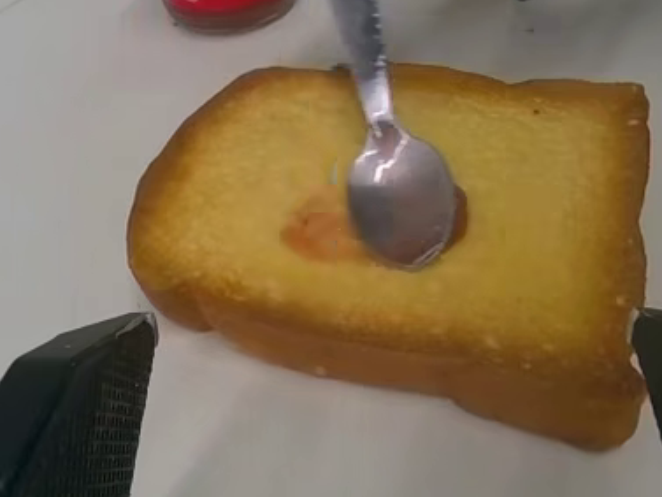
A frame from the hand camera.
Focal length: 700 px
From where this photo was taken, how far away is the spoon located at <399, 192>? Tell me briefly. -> Roughly 165 mm.
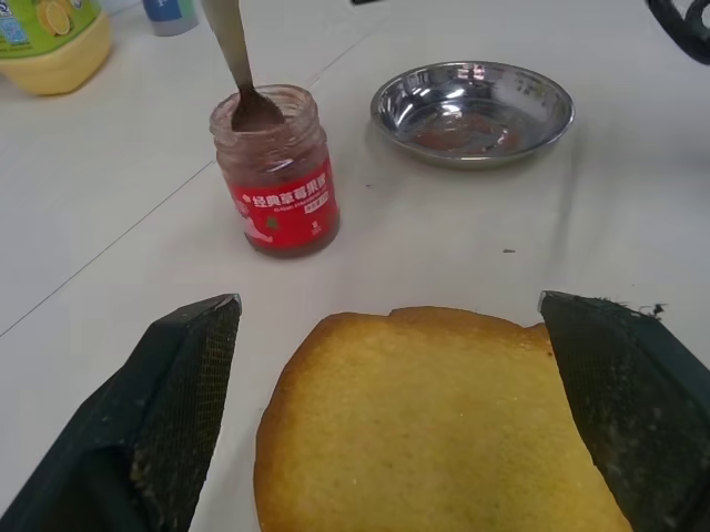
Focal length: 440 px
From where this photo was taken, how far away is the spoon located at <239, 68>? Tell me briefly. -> Roughly 190 mm.
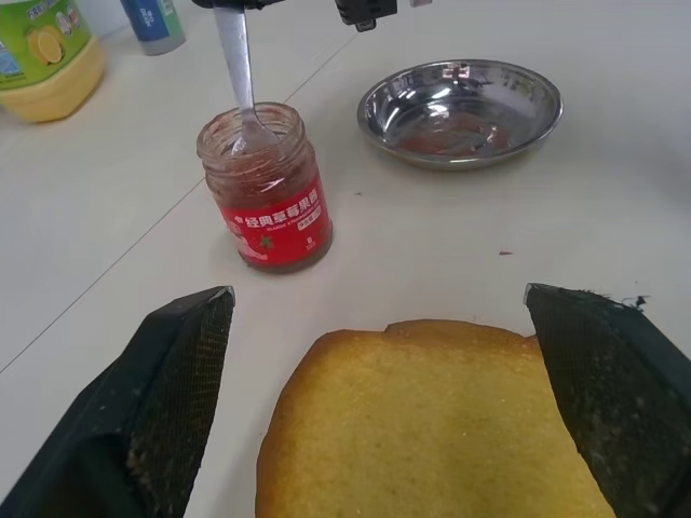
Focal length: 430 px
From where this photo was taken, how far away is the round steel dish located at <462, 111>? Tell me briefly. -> Roughly 330 mm.
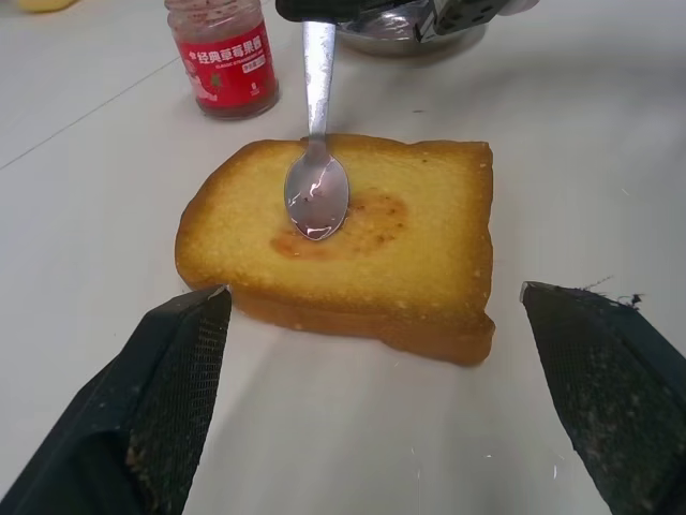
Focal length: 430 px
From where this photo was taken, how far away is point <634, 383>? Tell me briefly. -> Roughly 64 mm.
